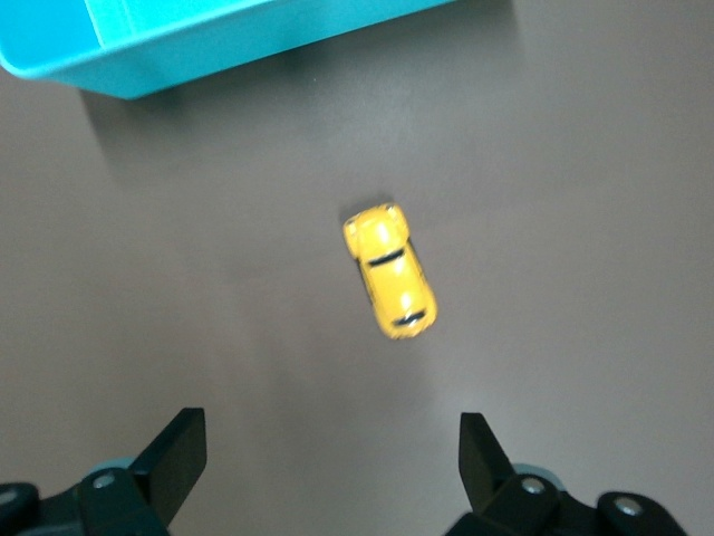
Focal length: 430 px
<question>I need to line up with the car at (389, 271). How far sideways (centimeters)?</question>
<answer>3.2 centimeters to the right, approximately.</answer>
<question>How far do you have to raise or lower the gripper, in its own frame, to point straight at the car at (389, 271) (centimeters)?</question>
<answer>Shift 4.9 centimeters up.</answer>
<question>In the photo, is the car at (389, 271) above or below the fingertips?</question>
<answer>In the photo, the car at (389, 271) is above the fingertips.</answer>
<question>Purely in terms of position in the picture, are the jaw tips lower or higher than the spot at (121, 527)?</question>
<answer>The jaw tips are higher in the picture.</answer>
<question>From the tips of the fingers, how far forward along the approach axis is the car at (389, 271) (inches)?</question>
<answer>Roughly 6.4 inches.</answer>
